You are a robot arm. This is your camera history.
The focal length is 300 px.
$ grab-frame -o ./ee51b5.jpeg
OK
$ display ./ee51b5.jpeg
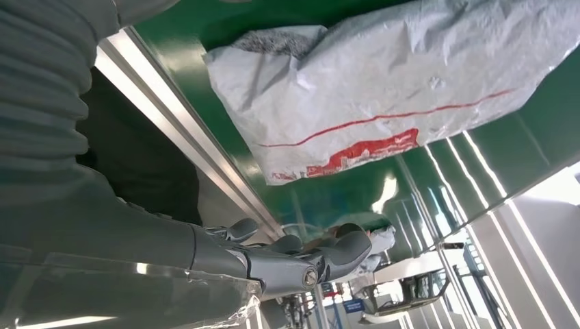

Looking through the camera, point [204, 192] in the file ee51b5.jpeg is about 0.92 meters away.
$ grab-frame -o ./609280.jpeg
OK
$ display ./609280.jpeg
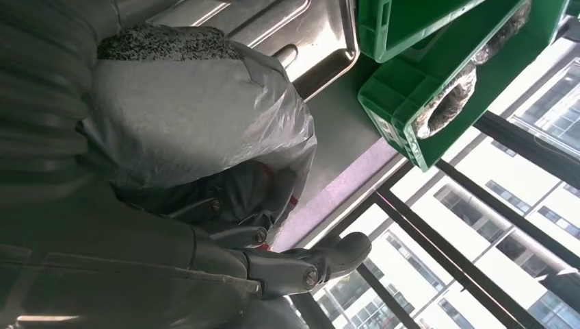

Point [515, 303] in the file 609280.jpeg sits 1.70 meters from the camera.
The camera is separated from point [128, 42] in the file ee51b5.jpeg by 0.22 meters.
